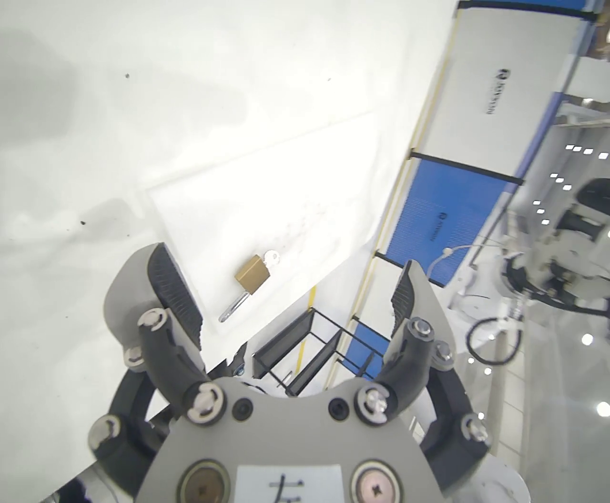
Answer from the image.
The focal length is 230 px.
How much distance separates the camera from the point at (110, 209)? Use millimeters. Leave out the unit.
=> 131
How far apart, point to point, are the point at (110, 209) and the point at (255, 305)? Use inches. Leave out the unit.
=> 8.6
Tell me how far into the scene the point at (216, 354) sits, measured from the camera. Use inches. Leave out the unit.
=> 12.0
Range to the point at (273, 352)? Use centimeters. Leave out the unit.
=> 211.3
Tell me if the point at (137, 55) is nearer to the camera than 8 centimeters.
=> No
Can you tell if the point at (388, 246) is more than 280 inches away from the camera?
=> No
